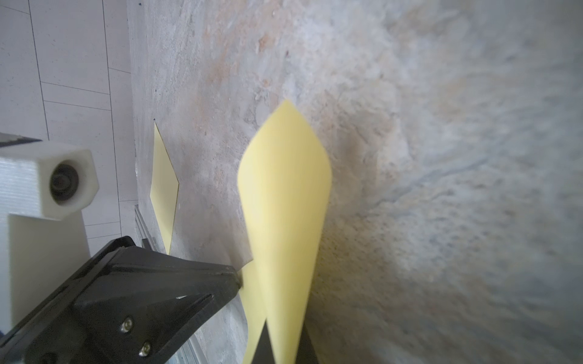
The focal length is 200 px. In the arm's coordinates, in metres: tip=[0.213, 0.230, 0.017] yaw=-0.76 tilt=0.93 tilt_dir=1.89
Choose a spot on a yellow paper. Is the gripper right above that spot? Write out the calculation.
Yellow paper: at (165, 181)
Where the gripper would land: (296, 302)
Gap right in the image ~ -0.275 m
Gap up in the image ~ 0.050 m
Image right, in the arm's axes = (cos(yaw), sin(yaw)) = (cos(-0.76), sin(-0.76)) = (0.725, -0.689)
Image up, in the arm's axes = (-sin(yaw), cos(yaw)) = (0.689, 0.725)
Move = gap right * image right + gap up * image up = -0.275 * (0.725, -0.689) + 0.050 * (0.689, 0.725) = (-0.165, 0.226) m
New position = tip + move = (0.213, 0.230) + (-0.165, 0.226) = (0.048, 0.456) m
Length of the move = sqrt((-0.165)**2 + 0.226**2) = 0.280 m
Lined up (within 0.02 m)? 0.280 >= 0.02, so no
